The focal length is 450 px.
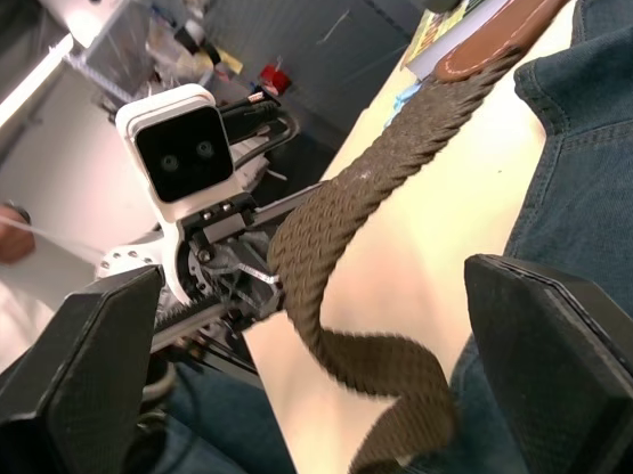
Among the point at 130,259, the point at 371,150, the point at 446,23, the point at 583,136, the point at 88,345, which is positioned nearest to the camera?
the point at 88,345

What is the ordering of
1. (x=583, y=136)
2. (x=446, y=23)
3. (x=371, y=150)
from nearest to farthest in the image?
(x=371, y=150)
(x=583, y=136)
(x=446, y=23)

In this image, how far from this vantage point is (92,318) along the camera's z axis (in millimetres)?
68

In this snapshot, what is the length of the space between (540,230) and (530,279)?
0.678 feet

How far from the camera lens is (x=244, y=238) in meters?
0.201

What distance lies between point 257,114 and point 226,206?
5.6cm

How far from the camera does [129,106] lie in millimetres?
194

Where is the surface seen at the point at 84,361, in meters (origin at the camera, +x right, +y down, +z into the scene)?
(-0.034, 0.019, 0.062)

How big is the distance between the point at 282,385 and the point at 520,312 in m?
0.392

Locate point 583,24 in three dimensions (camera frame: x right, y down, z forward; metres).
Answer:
(0.206, -0.164, 0.342)

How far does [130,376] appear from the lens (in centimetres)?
7.9

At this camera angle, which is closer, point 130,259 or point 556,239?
point 556,239

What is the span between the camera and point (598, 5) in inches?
13.40

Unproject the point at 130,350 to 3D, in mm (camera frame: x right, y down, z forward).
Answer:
(-36, 22, 80)

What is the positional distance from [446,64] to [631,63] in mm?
206

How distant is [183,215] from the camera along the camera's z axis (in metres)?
0.206

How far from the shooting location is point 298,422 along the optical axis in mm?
365

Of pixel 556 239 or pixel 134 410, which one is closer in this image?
pixel 134 410

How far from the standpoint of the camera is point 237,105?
226 mm

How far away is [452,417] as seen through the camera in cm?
21.2

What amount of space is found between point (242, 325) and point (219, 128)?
9.5 cm

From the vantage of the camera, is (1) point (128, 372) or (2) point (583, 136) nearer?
(1) point (128, 372)

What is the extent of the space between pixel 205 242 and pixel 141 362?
0.118m
